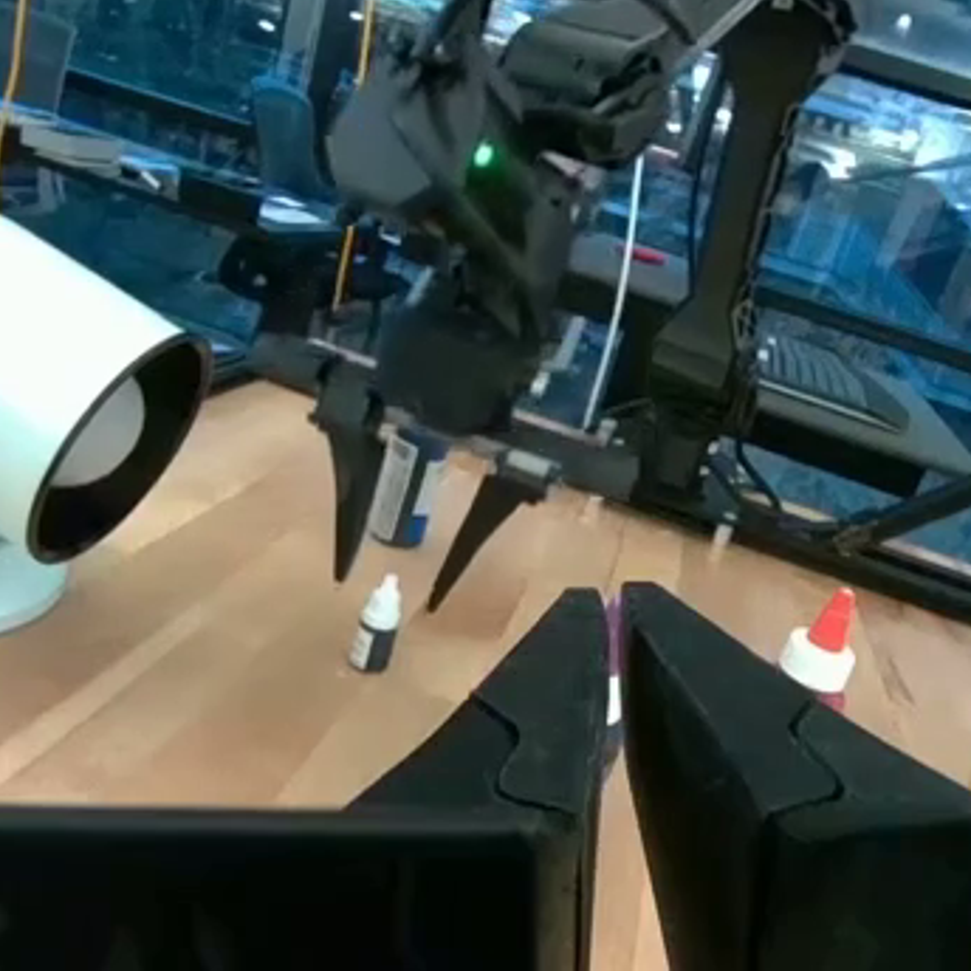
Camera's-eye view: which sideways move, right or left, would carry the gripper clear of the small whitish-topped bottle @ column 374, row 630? right
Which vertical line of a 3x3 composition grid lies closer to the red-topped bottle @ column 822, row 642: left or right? right
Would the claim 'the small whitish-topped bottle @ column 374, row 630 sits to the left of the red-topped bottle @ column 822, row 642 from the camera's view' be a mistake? no
